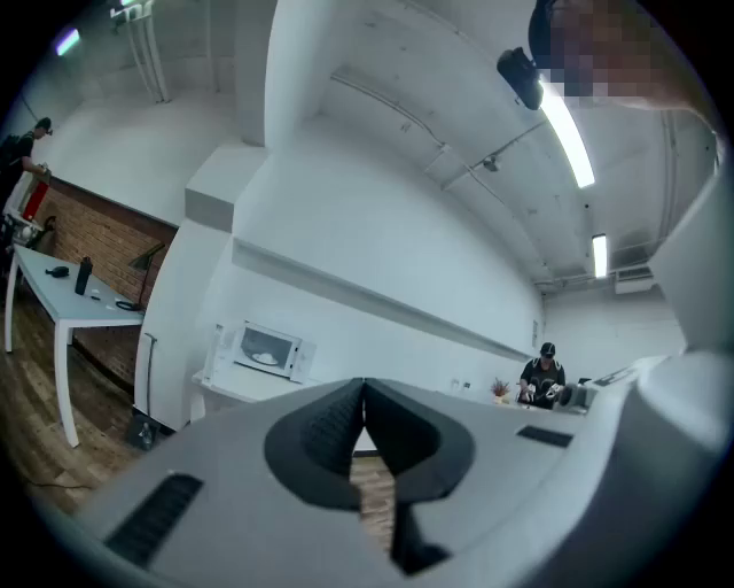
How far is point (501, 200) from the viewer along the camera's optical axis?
1.723m

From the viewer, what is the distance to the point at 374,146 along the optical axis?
1516 mm

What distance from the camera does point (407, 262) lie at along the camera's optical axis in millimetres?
1474

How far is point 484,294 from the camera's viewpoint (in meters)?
1.939

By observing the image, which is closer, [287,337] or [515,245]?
[287,337]

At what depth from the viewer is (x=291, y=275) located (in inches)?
48.18

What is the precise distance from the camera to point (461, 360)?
1830 mm

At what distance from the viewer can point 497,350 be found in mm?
2164

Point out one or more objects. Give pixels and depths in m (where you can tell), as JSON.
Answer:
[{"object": "microwave", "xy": [266, 348], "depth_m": 0.917}, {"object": "person", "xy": [541, 373]}]

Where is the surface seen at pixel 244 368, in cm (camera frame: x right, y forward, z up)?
(-67.7, 79.3, -41.1)

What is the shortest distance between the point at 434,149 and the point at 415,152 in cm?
20.5

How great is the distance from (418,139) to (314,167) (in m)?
1.112

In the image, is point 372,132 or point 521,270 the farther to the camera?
point 521,270

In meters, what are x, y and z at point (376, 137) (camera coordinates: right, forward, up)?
(0.096, 1.498, 1.695)

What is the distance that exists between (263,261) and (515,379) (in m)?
4.157

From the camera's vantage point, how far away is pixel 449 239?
1.767 meters

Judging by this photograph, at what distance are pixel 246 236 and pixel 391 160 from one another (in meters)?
1.612

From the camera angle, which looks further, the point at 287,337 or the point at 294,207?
the point at 294,207
